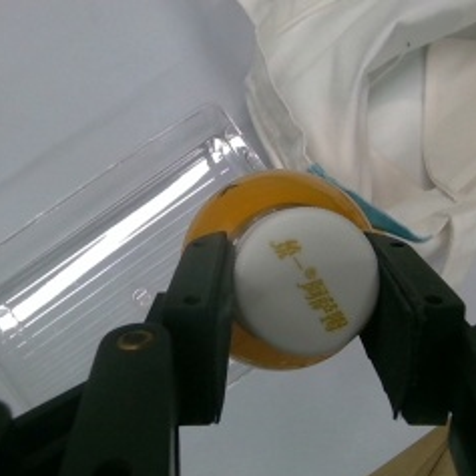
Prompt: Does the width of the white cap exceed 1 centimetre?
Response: Yes

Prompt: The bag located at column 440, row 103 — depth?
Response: Depth: 35.6 centimetres.

